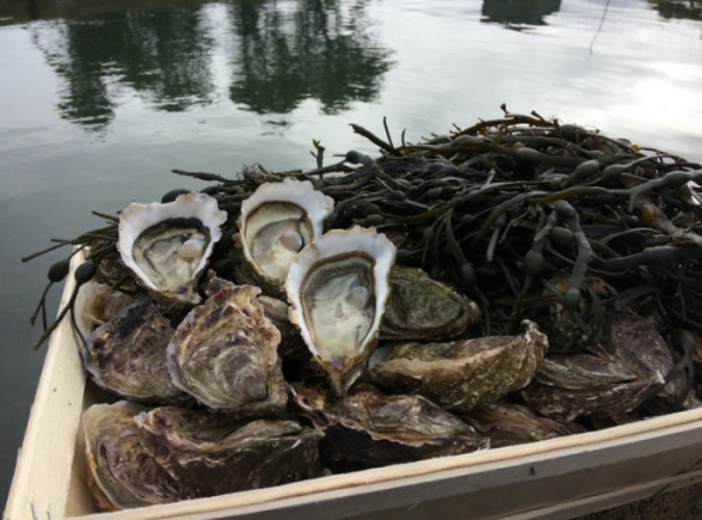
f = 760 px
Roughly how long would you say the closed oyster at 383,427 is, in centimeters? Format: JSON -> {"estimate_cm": 9.8}
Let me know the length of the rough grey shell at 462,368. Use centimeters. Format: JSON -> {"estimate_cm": 9.6}
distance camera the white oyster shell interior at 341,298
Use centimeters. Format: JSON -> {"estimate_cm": 45.2}
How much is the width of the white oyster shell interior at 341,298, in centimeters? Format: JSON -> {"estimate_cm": 5.9}
